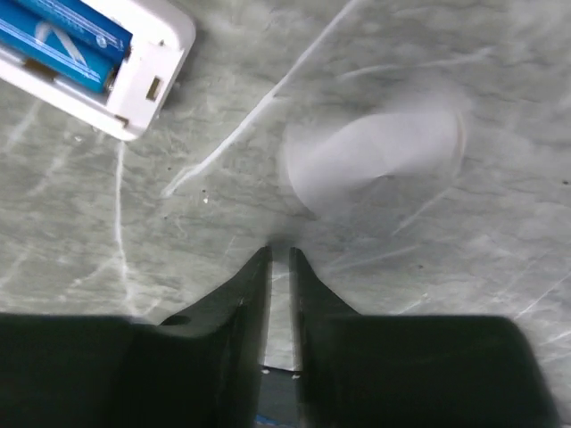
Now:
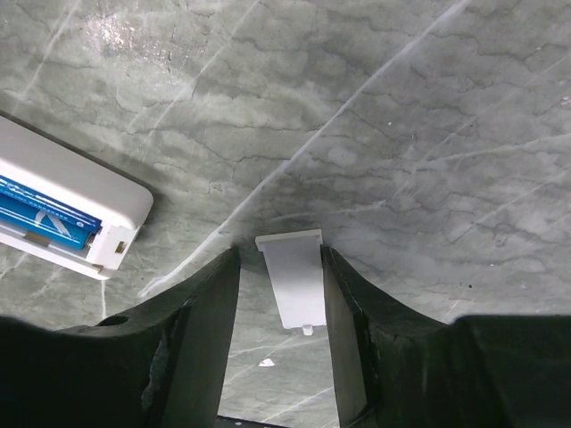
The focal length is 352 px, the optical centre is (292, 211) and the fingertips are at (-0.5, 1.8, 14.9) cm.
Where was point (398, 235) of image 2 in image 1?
[496, 104]
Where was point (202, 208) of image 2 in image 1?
[257, 55]
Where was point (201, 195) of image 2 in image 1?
[257, 34]
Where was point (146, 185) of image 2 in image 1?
[188, 13]
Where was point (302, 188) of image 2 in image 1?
[389, 25]
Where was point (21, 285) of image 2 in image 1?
[14, 179]
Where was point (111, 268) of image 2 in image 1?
[139, 126]
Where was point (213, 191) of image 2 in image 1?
[274, 27]
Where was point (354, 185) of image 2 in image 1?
[458, 21]
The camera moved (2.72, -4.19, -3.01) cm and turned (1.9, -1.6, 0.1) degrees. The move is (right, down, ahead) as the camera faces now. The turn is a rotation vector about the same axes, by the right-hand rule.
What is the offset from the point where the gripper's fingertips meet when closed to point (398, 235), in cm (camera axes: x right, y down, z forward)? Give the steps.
In image 1: (496, 104)
Lens distortion: small
Corrected for the turn = (496, 104) rotated by (-1.9, 1.6, -0.1) degrees = (507, 115)
Disparity in y = 115 - 235 = -120 px
Pixels from centre = 115 - 211 = -96 px
Depth = (focal length · move down - pixels from centre · move ahead) / disparity = (352 · (-4.19) - (-96) · (-3.01)) / (-120) = (-1474.88 - 288.96) / (-120) = -1763.84 / (-120) = 14.7 cm
Right of the camera = (x - centre x) · depth / focal length = (398 - 292) · 14.7 / 352 = 4.4 cm
Down from the camera = (y - centre y) · depth / focal length = (235 - 211) · 14.7 / 352 = 1.0 cm
Offset = (right, down, depth) - fingertips = (4.4, 1.0, 14.7) - (-0.5, 1.8, 14.9) = (4.9, -0.8, -0.2) cm
Between the fingers? maybe
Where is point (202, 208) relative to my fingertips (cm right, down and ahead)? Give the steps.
In image 1: (257, 55)
Lens distortion: small
Corrected for the turn = (257, 55) rotated by (-1.9, 1.6, -0.1) degrees = (267, 69)
Disparity in y = 69 - 208 = -139 px
Pixels from centre = 69 - 211 = -142 px
Depth = (focal length · move down - pixels from centre · move ahead) / disparity = (352 · (-4.19) - (-142) · (-3.01)) / (-139) = (-1474.88 - 427.42) / (-139) = -1902.3 / (-139) = 13.7 cm
Right of the camera = (x - centre x) · depth / focal length = (202 - 292) · 13.7 / 352 = -3.5 cm
Down from the camera = (y - centre y) · depth / focal length = (208 - 211) · 13.7 / 352 = -0.1 cm
Offset = (right, down, depth) - fingertips = (-3.5, -0.1, 13.7) - (-0.5, 1.8, 14.9) = (-3.0, -1.9, -1.2) cm
Between the fingers? no
